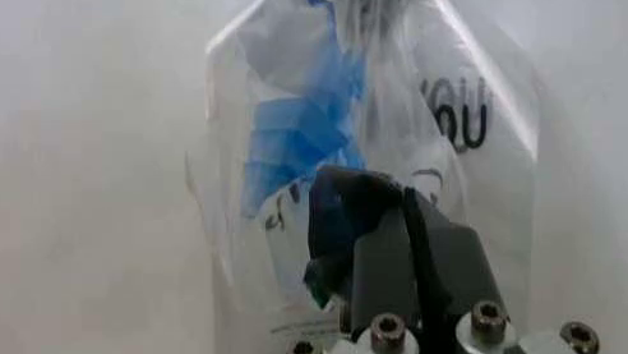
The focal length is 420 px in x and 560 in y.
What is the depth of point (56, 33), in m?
0.489
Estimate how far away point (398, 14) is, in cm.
39.2
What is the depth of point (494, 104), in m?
0.359
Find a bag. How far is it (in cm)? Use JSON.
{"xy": [372, 36], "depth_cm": 39.1}
